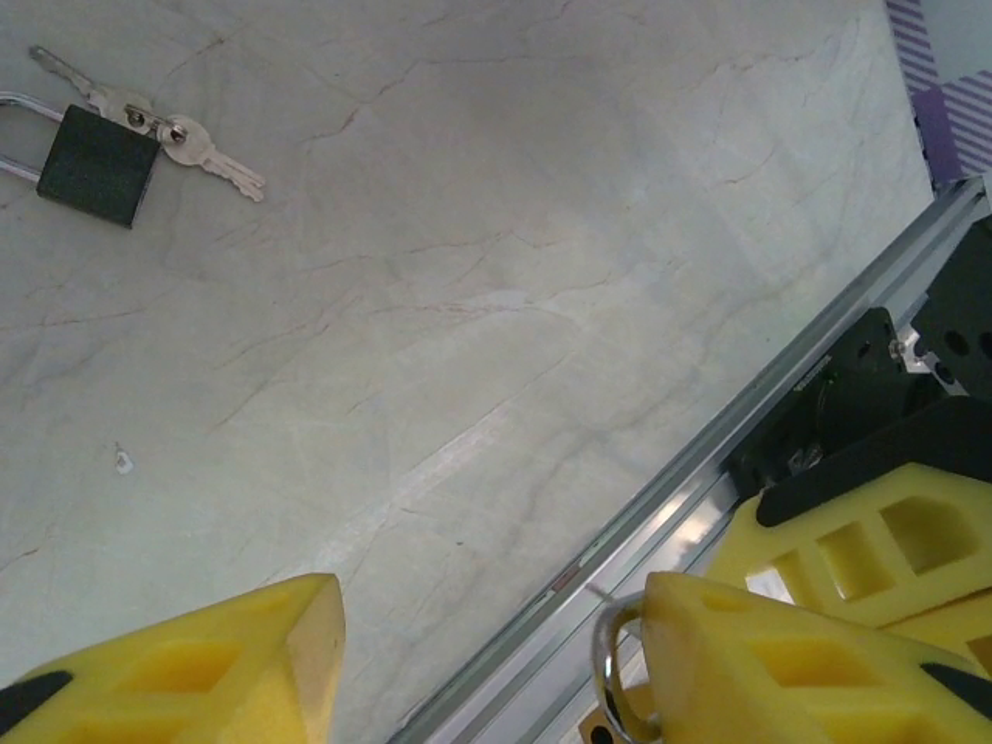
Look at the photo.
Should an alarm that triggers when the silver key at (188, 143) is left of the gripper in the camera view stay silent?

No

Would cropping away the left half of the photo leave the dark padlock in it?

No

In a sideways sweep starting at the far right edge of the camera view, does the gripper line up with the silver key at (188, 143) before or after its current spot?

After

